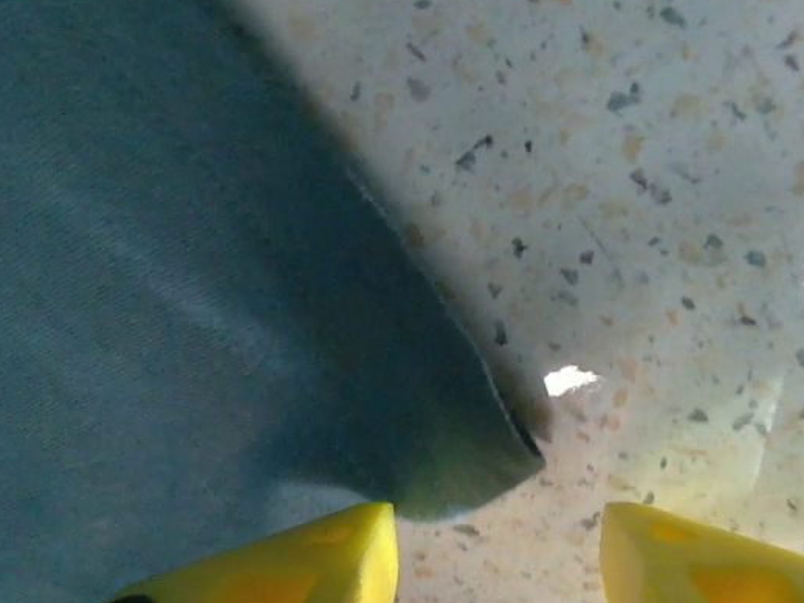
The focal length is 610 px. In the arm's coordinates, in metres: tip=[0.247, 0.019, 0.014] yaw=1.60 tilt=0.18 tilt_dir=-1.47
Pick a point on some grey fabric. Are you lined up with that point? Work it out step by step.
Grey fabric: at (226, 355)
Where the gripper would land: (503, 506)
Offset right in the picture ≈ -0.042 m
Offset up in the picture ≈ 0.025 m
Picture right, in the arm's axes = (cos(yaw), sin(yaw)) = (cos(1.60), sin(1.60)) = (-0.029, 1.000)
Picture up, in the arm's axes = (-sin(yaw), cos(yaw)) = (-1.000, -0.029)
Move = offset right × picture right + offset up × picture up = -0.042 × (-0.029, 1.000) + 0.025 × (-1.000, -0.029) = (-0.024, -0.043) m
Goal = tip + move = (0.247, 0.019) + (-0.024, -0.043) = (0.223, -0.024) m
Length of the move = √((-0.024)² + (-0.043)²) = 0.049 m
Lined up (within 0.02 m)? 0.049 ≥ 0.02, so no
